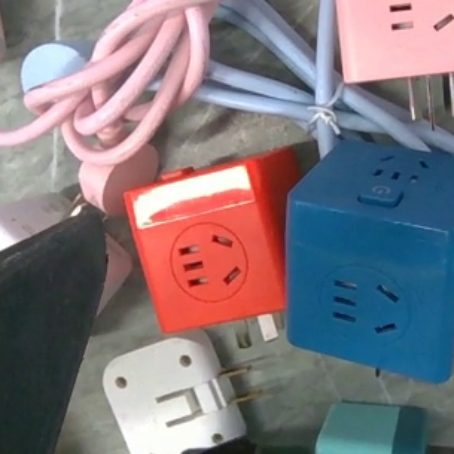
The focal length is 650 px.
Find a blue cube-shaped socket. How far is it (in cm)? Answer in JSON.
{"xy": [387, 204], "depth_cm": 21.2}
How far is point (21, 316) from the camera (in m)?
0.107
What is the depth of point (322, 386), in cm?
30.5
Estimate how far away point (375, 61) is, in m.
0.228
